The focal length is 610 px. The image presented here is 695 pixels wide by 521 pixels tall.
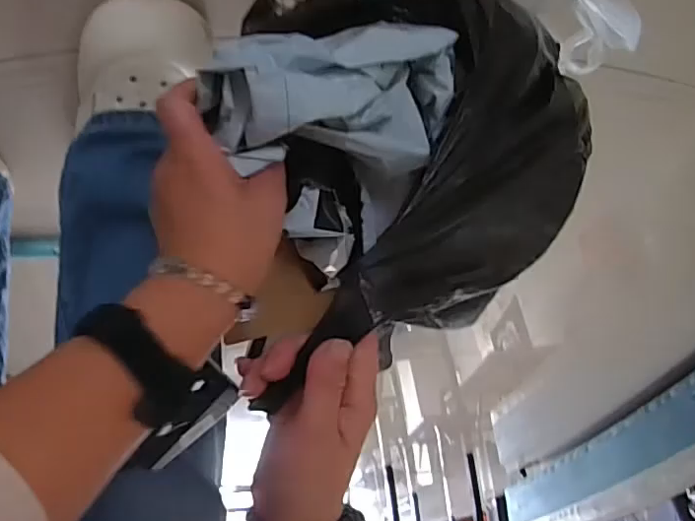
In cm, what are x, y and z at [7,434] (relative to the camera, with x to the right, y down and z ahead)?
(-14.3, 7.4, 22.1)

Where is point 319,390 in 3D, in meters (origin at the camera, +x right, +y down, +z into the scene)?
(-0.013, 0.063, 0.294)

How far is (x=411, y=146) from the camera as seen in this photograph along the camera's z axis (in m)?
0.354

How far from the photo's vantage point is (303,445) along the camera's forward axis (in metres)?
0.291

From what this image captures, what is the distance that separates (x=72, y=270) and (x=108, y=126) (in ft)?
0.432

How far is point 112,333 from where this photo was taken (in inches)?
10.16

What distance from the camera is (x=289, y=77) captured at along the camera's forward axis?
0.935ft

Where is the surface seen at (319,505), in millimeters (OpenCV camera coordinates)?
(-9, 120, 286)

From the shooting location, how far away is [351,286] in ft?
1.019

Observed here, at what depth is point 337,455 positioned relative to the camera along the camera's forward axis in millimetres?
292

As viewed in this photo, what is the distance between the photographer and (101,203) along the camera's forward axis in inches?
19.35

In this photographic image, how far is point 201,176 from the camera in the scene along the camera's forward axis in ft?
0.975

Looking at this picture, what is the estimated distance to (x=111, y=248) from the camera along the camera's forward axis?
1.630ft
